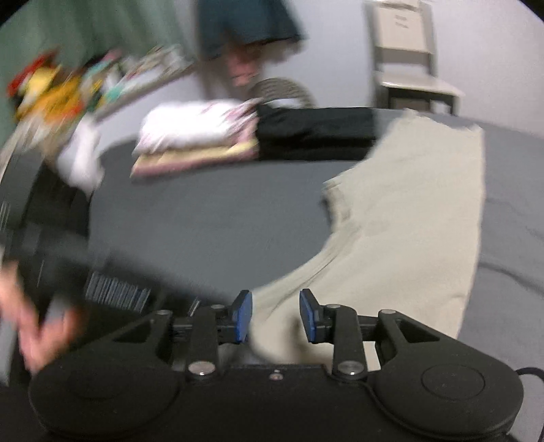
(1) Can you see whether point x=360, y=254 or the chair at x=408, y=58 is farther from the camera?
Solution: The chair at x=408, y=58.
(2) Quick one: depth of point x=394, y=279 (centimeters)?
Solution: 18.9 centimeters.
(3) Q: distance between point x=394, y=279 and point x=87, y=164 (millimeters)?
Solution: 667 millimeters.
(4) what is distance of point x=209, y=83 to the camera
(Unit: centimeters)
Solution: 133.2 centimeters.
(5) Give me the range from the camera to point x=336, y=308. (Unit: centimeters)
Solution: 9.7 centimeters.
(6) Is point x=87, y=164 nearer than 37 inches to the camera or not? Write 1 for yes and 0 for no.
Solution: 1
